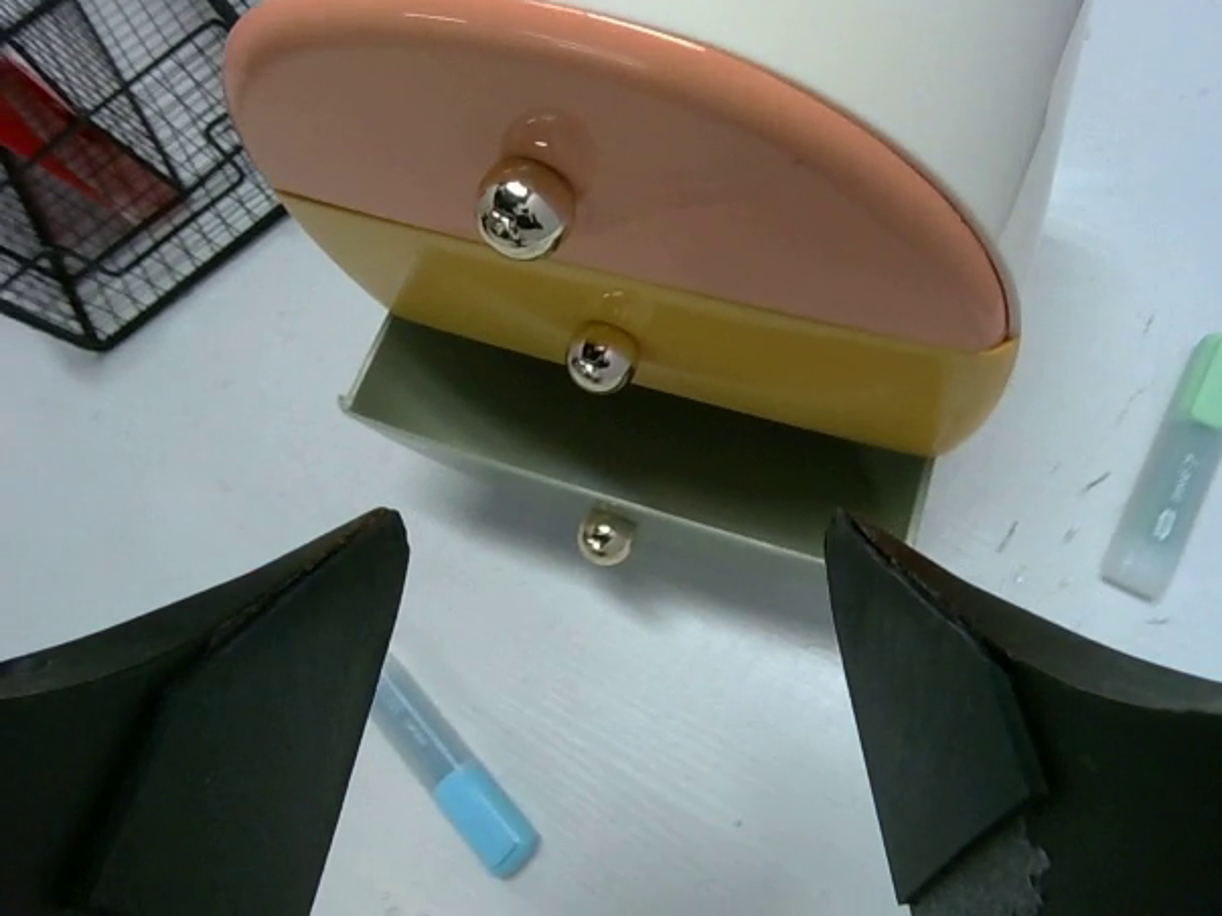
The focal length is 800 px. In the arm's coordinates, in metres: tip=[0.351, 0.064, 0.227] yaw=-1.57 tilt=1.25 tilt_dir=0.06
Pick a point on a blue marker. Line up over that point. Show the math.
Blue marker: pixel (471, 799)
Where the gripper would land: (714, 650)
Gap right in the picture ≈ -0.102 m
Gap up in the picture ≈ -0.062 m
Picture right, in the arm's axes = (cos(yaw), sin(yaw)) = (cos(-1.57), sin(-1.57)) = (0.001, -1.000)
Picture up, in the arm's axes = (-sin(yaw), cos(yaw)) = (1.000, 0.001)
Move = gap right × picture right + gap up × picture up = -0.102 × (0.001, -1.000) + (-0.062) × (1.000, 0.001) = (-0.062, 0.102) m
Goal = tip + move = (0.351, 0.064) + (-0.062, 0.102) = (0.289, 0.166) m
Distance to move = √((-0.062)² + 0.102²) = 0.119 m
Lined up before moving (within 0.02 m)? 0.119 ≥ 0.02, so no
